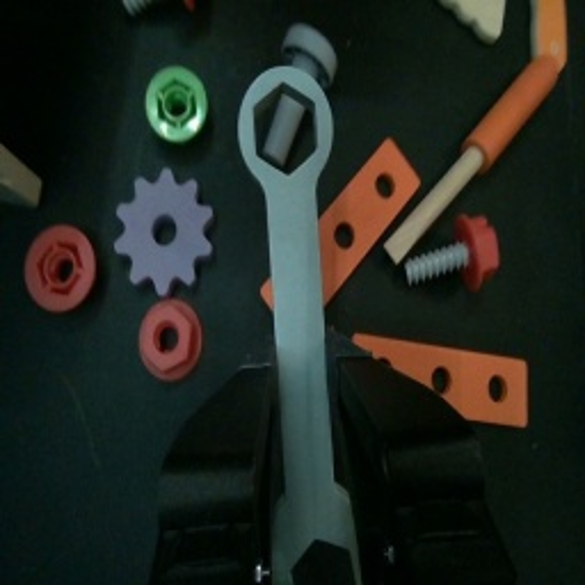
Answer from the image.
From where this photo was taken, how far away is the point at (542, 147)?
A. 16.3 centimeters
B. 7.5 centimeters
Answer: A.
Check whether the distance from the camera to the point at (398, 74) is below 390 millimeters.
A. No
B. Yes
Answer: B.
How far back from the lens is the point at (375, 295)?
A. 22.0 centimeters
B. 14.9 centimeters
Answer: B.
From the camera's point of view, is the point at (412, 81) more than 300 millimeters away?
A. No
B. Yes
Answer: A.
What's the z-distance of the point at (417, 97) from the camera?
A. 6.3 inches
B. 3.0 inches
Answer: A.
